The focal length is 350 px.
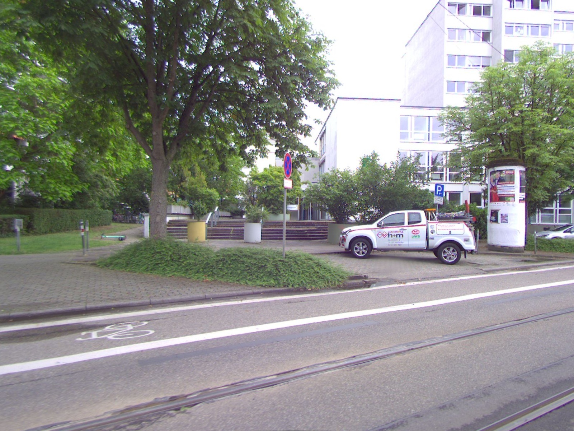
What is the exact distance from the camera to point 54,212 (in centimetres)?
1966

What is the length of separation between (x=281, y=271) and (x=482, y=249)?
12.0 meters

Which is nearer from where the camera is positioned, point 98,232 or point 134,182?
point 98,232

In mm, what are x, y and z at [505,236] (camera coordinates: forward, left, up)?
(16198, -10182, -950)

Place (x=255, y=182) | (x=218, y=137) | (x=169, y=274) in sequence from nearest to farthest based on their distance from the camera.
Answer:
(x=169, y=274) < (x=218, y=137) < (x=255, y=182)

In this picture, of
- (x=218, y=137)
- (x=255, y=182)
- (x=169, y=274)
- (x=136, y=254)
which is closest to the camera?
(x=169, y=274)

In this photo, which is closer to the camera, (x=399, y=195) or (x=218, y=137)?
(x=218, y=137)

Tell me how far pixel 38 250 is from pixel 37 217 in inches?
307

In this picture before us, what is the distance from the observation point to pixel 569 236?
1813cm

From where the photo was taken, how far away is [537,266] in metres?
11.8

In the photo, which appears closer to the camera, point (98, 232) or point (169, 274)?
point (169, 274)

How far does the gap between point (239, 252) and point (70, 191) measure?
17.6 meters

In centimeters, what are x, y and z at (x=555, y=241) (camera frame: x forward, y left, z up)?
(1759, -1364, -126)

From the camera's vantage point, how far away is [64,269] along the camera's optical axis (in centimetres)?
864

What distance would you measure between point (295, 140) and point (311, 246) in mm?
6427

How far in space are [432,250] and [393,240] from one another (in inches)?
74.8

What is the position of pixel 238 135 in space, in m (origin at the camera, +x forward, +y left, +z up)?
(12.96, 1.75, 2.78)

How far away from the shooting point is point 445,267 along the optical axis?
35.6ft

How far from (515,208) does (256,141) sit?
1236 centimetres

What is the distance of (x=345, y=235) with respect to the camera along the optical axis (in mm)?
13358

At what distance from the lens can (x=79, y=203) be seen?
75.2 feet

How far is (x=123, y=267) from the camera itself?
902 cm

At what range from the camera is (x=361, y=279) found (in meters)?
8.88
